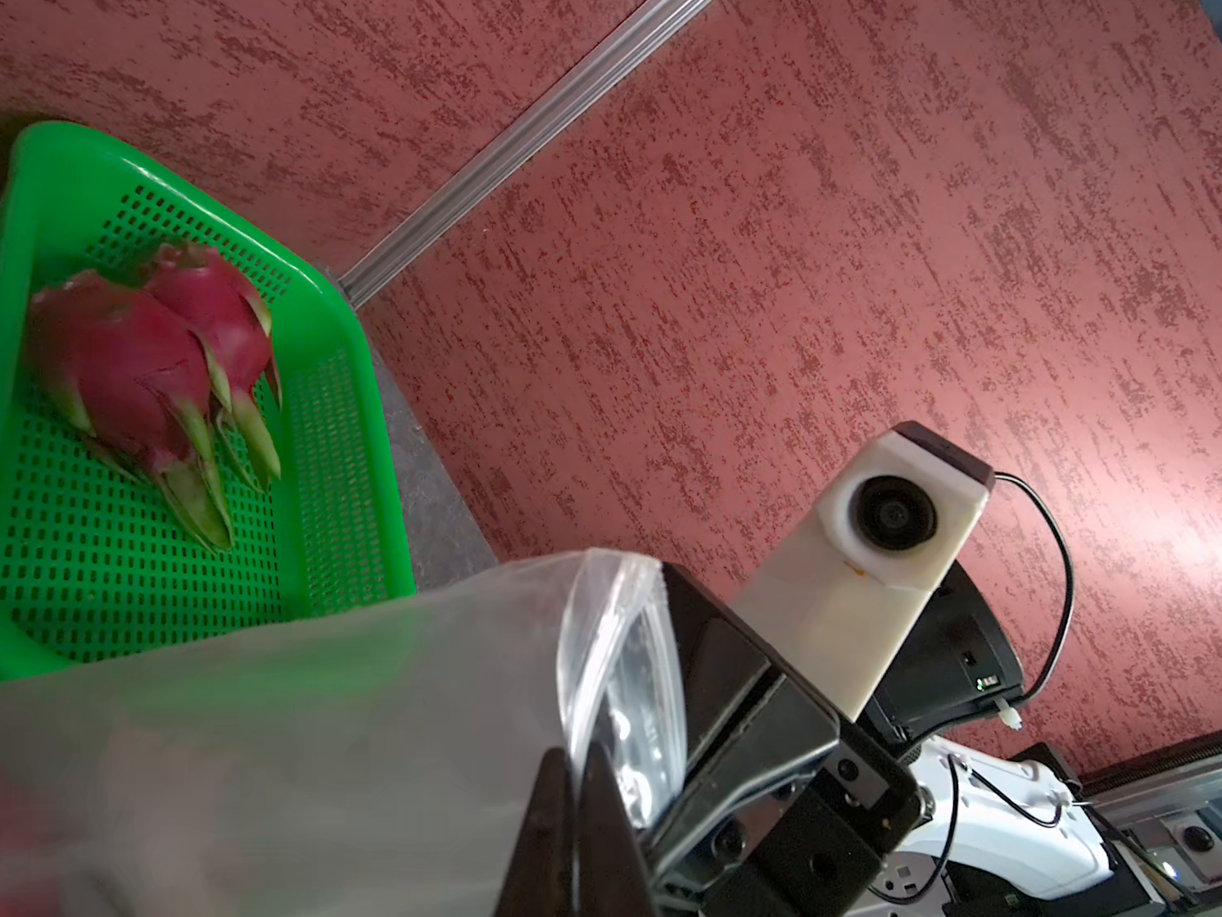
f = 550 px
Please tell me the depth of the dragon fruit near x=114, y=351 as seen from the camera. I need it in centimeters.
Approx. 33.4 centimeters.
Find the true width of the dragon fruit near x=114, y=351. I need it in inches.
Approx. 3.6 inches.
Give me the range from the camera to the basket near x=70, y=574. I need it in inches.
Approx. 13.0 inches.
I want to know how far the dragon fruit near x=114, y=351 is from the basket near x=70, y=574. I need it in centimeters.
Approx. 12.7 centimeters.
